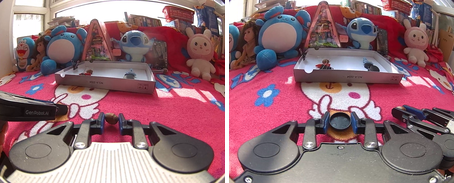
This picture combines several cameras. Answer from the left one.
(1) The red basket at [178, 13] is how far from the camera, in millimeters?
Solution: Depth: 403 millimeters.
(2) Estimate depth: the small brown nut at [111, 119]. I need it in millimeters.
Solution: Depth: 134 millimeters.
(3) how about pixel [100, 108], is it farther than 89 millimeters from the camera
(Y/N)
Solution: Y
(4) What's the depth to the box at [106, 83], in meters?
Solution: That's 0.266 meters.
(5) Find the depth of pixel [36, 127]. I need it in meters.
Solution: 0.140 meters, roughly.
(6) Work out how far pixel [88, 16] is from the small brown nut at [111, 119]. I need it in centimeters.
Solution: Estimated: 88.2 centimeters.
